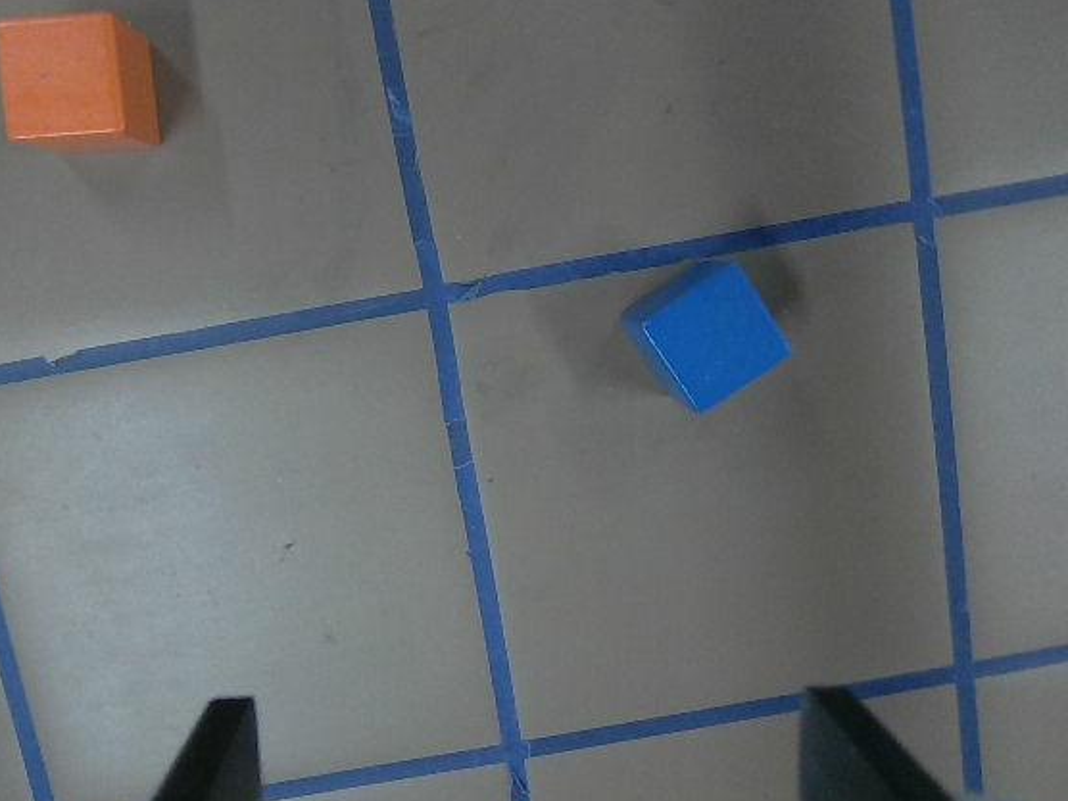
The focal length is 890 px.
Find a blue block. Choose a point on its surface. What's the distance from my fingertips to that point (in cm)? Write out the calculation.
Where the fingertips would meet: at (522, 711), depth ≈ 16.0 cm
Blue block: at (707, 333), depth ≈ 38.3 cm
Forward = object depth - fingertip depth = 38.3 - 16.0 = 22.3 cm
Right of the fingertips ≈ 9.6 cm
Down from the fingertips ≈ -8.2 cm
Total distance = sqrt(forward^2 + right^2 + down^2) = sqrt(22.3^2 + 9.6^2 + (-8.2)^2) = 25.6 cm
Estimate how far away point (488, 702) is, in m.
0.460
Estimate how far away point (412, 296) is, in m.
0.429
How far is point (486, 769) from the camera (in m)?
0.466
